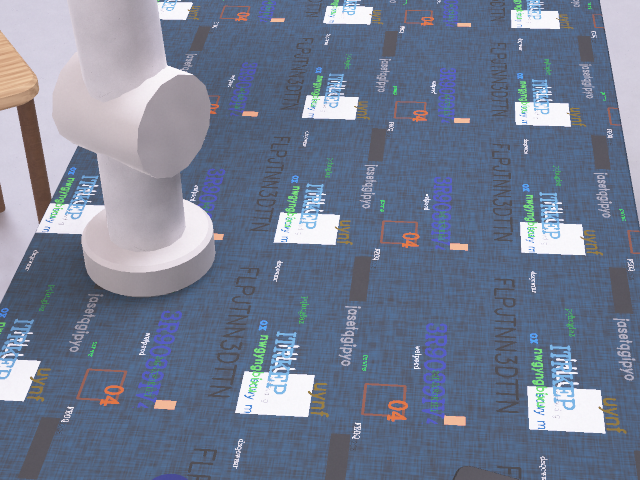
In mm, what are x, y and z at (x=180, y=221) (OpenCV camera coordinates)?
(-125, -17, 1128)

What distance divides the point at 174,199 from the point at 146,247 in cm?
5.0

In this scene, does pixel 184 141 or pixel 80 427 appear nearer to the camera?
pixel 80 427

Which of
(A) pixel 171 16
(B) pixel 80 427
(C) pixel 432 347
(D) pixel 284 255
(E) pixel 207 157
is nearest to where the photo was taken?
(B) pixel 80 427

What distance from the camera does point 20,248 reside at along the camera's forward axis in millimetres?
2362

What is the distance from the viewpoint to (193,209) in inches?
46.08

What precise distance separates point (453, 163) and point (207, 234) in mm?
292

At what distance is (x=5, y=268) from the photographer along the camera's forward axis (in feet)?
7.586

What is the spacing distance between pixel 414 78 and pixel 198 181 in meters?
0.310

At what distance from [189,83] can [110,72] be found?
6.9 cm

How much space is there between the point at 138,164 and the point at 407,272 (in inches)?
10.60

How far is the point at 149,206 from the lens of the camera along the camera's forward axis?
42.97 inches

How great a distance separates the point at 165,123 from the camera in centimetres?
103.7

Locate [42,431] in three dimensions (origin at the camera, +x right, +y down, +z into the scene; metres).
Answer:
(-0.218, 0.150, 0.987)

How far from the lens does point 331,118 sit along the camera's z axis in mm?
1368

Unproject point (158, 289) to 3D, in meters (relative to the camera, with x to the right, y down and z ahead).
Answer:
(-0.143, 0.044, 1.113)

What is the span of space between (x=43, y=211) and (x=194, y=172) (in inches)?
32.74

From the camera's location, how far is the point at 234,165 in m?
1.296

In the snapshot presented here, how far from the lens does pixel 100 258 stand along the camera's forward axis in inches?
43.81

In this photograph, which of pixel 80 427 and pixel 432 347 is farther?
pixel 432 347

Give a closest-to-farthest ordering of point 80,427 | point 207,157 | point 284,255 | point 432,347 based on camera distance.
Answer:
point 80,427 → point 432,347 → point 284,255 → point 207,157

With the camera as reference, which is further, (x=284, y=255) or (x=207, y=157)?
(x=207, y=157)

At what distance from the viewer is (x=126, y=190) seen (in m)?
1.080
